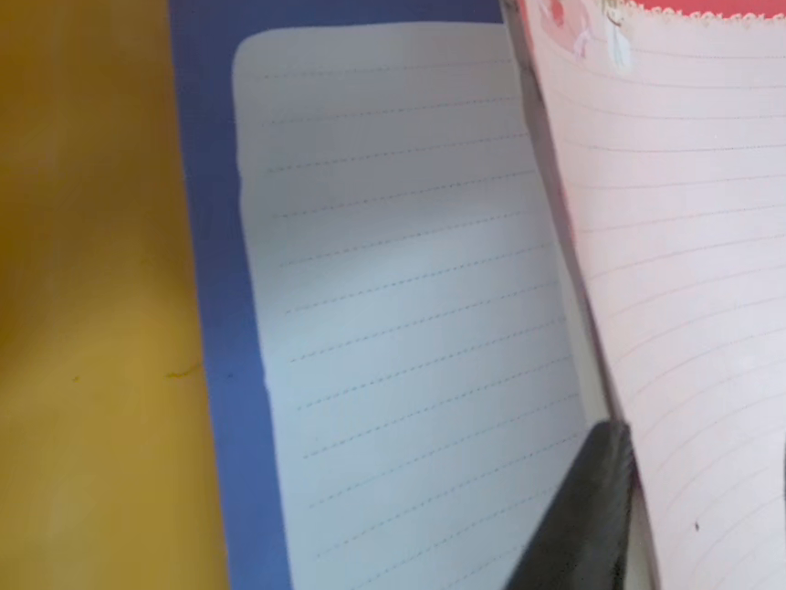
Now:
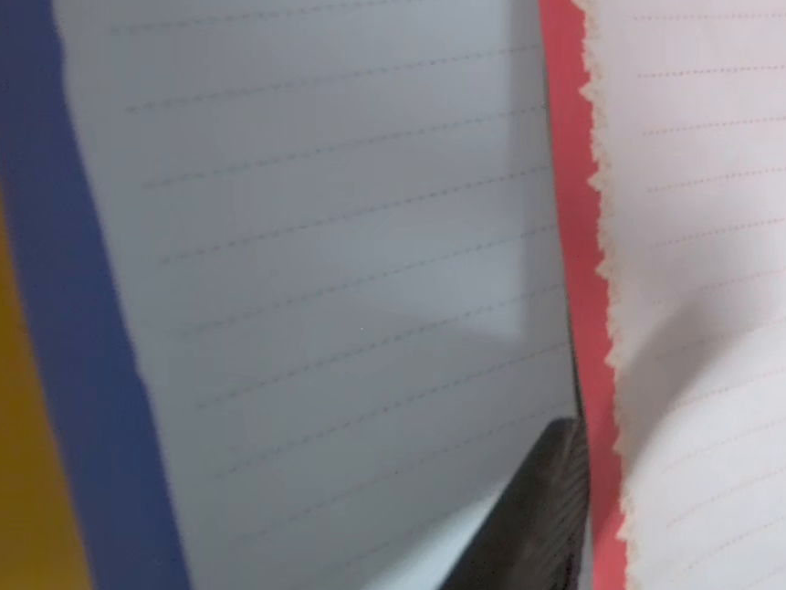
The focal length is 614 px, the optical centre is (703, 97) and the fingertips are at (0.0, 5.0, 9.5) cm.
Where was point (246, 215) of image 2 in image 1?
[336, 284]
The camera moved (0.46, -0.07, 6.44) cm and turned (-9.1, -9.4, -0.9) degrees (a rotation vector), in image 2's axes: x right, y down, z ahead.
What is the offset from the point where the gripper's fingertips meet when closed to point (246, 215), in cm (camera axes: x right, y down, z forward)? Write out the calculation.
Same point in image 1: (336, 284)
Lens distortion: small
With the camera's turn undone = (336, 284) rotated by (9.1, 9.4, 0.9) degrees = (469, 167)
Parallax in x = 469 - 246 = 223 px
Pixels from centre = 469 - 703 = -234 px
Depth = (focal length · move right - pixels from centre · move ahead) / parallax = (614 · 0.46 - (-234) · 6.44) / 223 = (282.44 - (-1506.96)) / 223 = 1789.4 / 223 = 8.0 cm
Right of the camera = (x - centre x) · depth / focal length = (246 - 703) · 8.0 / 614 = -6.0 cm
Down from the camera = (y - centre y) · depth / focal length = (215 - 97) · 8.0 / 614 = 1.5 cm
From the fingertips = (right, down, depth) - fingertips = (-6.0, 1.5, 8.0) - (0.0, 5.0, 9.5) = (-6.0, -3.5, -1.5) cm
Would closing now pinch that exact spot? no
